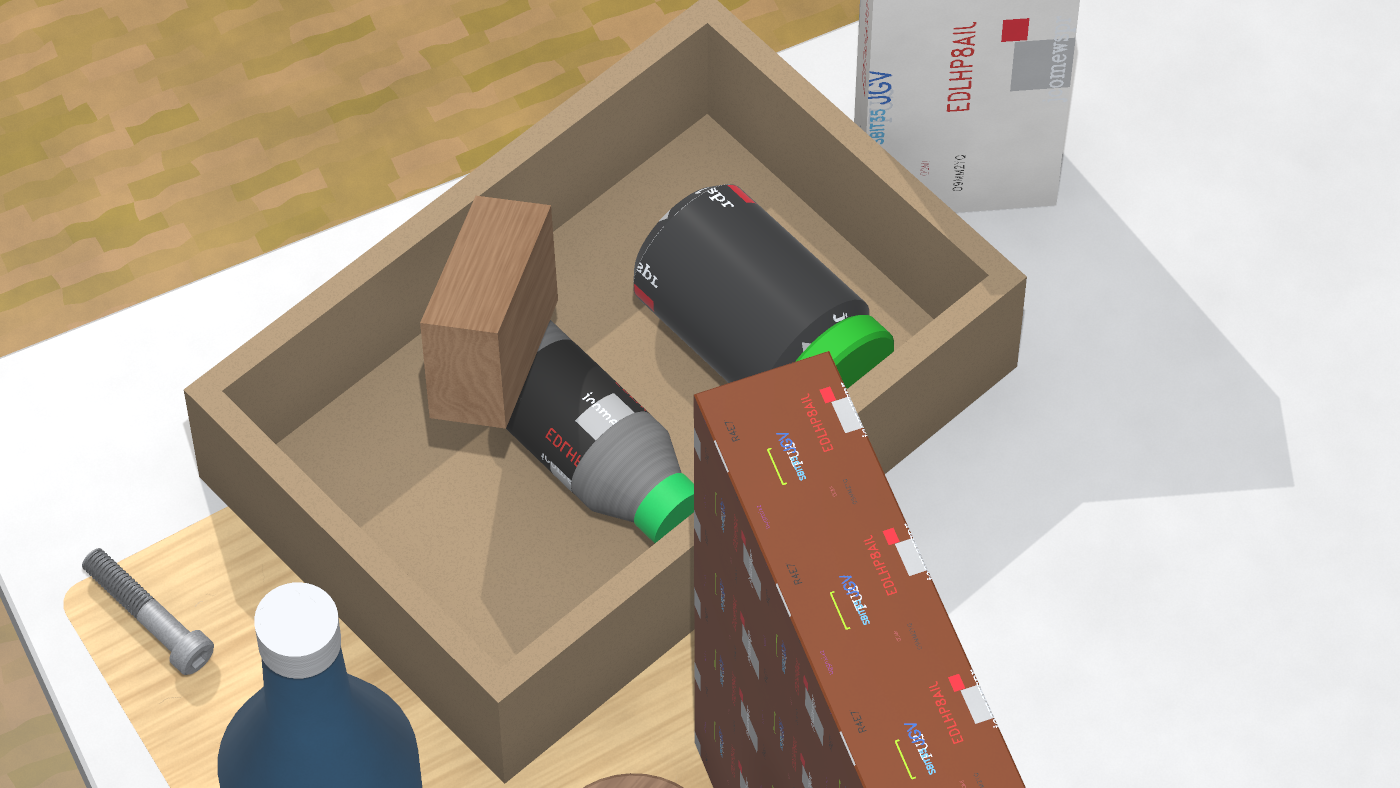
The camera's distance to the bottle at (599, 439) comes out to 2.08 m.
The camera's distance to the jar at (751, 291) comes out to 2.10 m.
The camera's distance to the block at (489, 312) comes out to 2.03 m.
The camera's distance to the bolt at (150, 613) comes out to 2.08 m.
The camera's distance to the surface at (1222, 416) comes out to 2.14 m.
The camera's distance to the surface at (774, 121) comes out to 2.17 m.
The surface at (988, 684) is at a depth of 2.08 m.
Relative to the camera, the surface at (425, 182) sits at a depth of 3.07 m.
